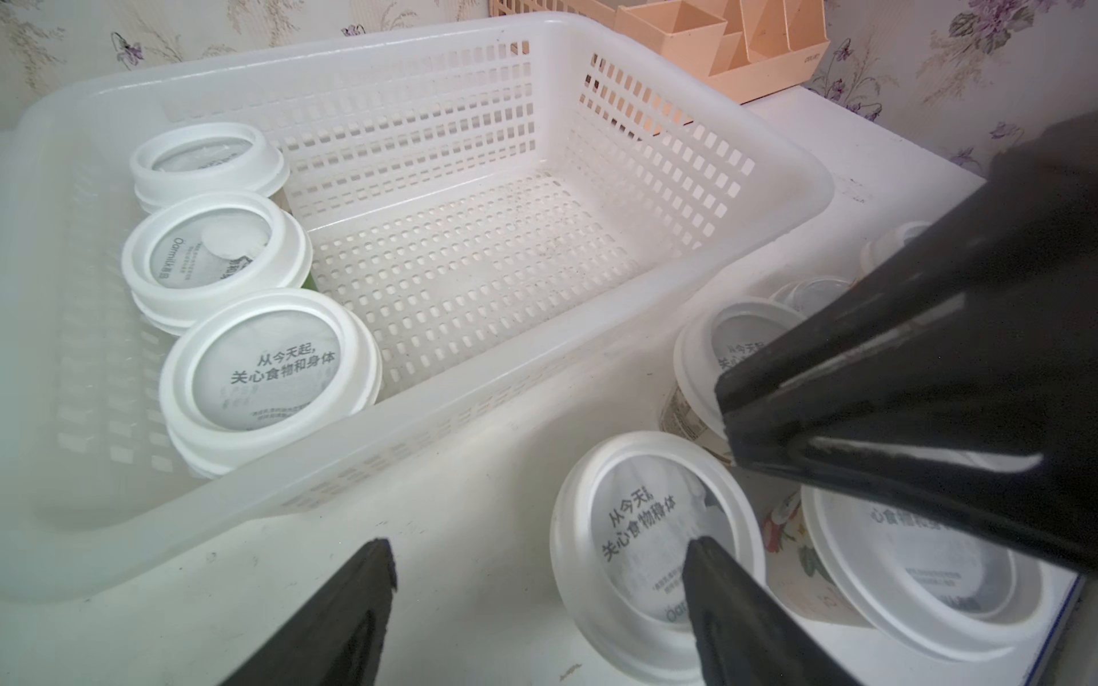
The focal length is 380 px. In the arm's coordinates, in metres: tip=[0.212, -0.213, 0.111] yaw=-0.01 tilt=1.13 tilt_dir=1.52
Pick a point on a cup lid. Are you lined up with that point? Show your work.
Cup lid: pixel (649, 494)
Where the gripper would land if it went straight down: (525, 600)
Error right in the picture ~ 0.040 m
Error up in the picture ~ 0.023 m
Picture right, in the arm's axes = (cos(yaw), sin(yaw)) = (cos(-0.01), sin(-0.01)) = (1.000, -0.010)
Picture up, in the arm's axes = (-sin(yaw), cos(yaw)) = (0.010, 1.000)
Move = error right * picture right + error up * picture up = 0.040 * (1.000, -0.010) + 0.023 * (0.010, 1.000) = (0.040, 0.023) m
New position = tip + move = (0.212, -0.213) + (0.040, 0.023) = (0.252, -0.190) m
Distance to move = sqrt(0.040**2 + 0.023**2) = 0.046 m
Lined up (within 0.02 m)? 0.046 >= 0.02, so no
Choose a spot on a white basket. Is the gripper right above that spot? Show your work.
White basket: pixel (528, 184)
Where the gripper would land if it went straight down: (525, 600)
Error right in the picture ~ -0.005 m
Error up in the picture ~ 0.299 m
Picture right, in the arm's axes = (cos(yaw), sin(yaw)) = (cos(-0.01), sin(-0.01)) = (1.000, -0.010)
Picture up, in the arm's axes = (-sin(yaw), cos(yaw)) = (0.010, 1.000)
Move = error right * picture right + error up * picture up = -0.005 * (1.000, -0.010) + 0.299 * (0.010, 1.000) = (-0.002, 0.299) m
New position = tip + move = (0.212, -0.213) + (-0.002, 0.299) = (0.210, 0.086) m
Distance to move = sqrt((-0.002)**2 + 0.299**2) = 0.299 m
Lined up (within 0.02 m)? 0.299 >= 0.02, so no
